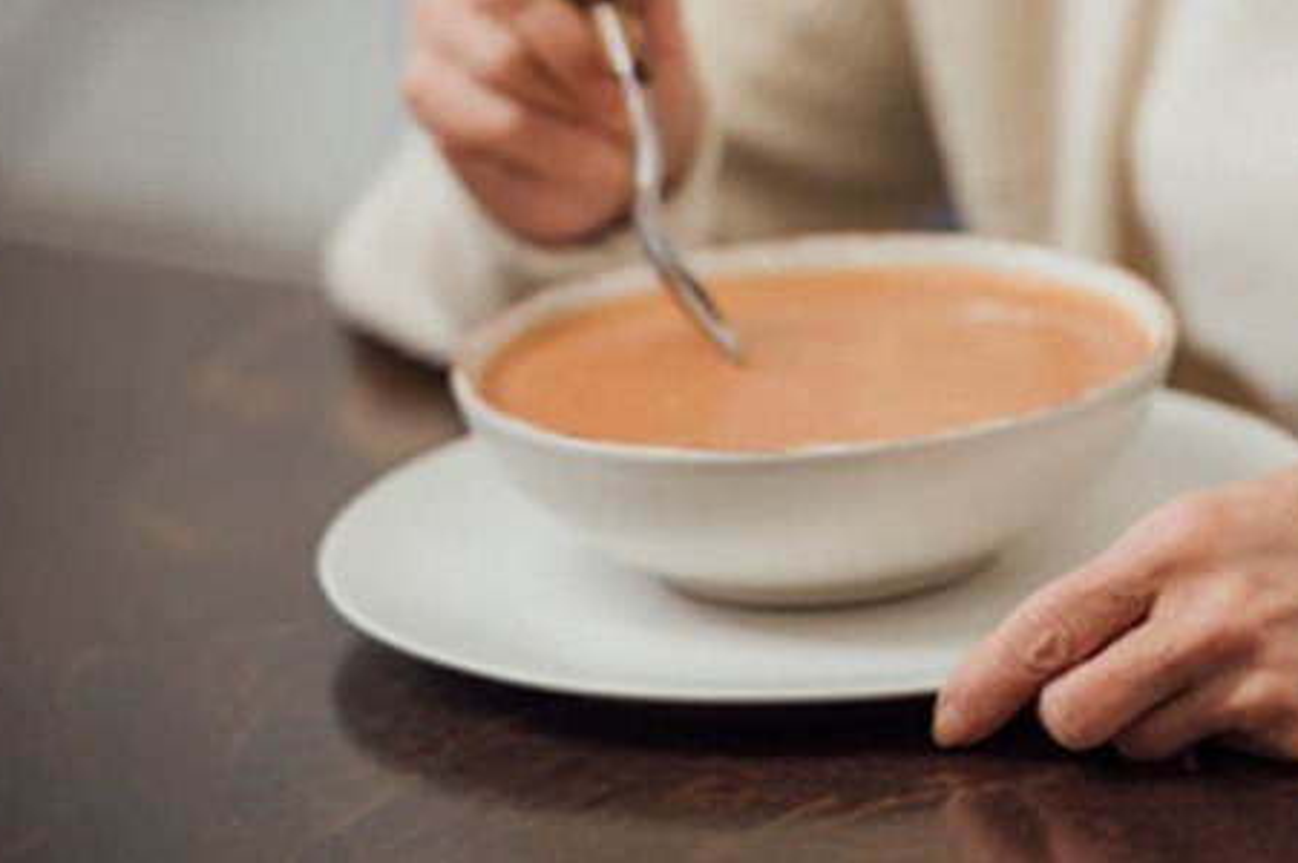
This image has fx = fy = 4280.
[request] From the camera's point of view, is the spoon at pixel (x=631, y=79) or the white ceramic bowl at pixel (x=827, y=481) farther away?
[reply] The spoon is the more distant one.
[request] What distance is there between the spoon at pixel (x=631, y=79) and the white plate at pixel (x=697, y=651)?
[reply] roughly 25.4 centimeters
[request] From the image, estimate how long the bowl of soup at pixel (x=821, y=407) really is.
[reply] 15.6 centimeters or so.
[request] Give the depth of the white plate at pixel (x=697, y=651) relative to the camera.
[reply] Approximately 94.0 centimeters.
